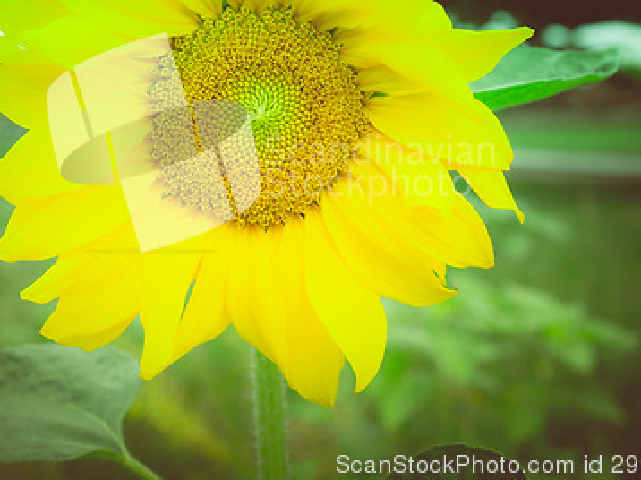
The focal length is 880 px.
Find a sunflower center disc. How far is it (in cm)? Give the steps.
Pixel: (273, 104)
Endpoints: (222, 13), (319, 196)
Size in the image = √((319 - 222)² + (196 - 13)²) = 207 px
Physical size ≈ 7.9 cm
Distance = focal length × physical size / size in the image = 880 × 7.9 / 207 = 33.6 cm
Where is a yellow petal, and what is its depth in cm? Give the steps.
Pixel: (305, 326)
Endpoints: (287, 222), (319, 403)
Size in the image = √((319 - 287)² + (403 - 222)²) = 184 px
Physical size ≈ 6.4 cm
Distance = focal length × physical size / size in the image = 880 × 6.4 / 184 = 30.6 cm
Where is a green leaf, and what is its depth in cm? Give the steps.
Pixel: (541, 74)
Endpoints: (473, 90), (618, 56)
Size in the image = √((618 - 473)² + (90 - 56)²) = 149 px
Physical size ≈ 5.7 cm
Distance = focal length × physical size / size in the image = 880 × 5.7 / 149 = 33.7 cm
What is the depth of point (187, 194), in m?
0.34
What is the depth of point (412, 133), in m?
0.32
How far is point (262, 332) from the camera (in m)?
0.30
